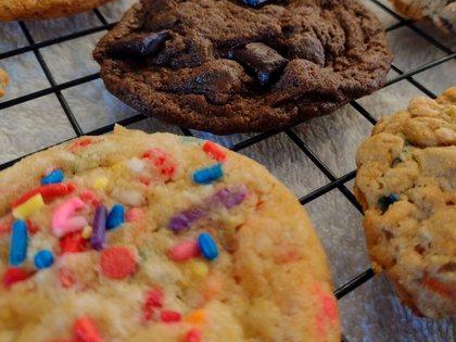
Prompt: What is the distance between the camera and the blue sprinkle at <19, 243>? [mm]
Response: 180 mm

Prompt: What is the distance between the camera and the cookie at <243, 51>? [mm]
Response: 231 mm

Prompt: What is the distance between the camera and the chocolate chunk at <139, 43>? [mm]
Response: 230 mm

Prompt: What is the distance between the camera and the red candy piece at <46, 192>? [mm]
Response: 190 mm

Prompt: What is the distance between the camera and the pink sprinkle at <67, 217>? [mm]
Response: 185 mm

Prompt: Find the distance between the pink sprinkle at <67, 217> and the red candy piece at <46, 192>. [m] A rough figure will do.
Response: 0.01 m

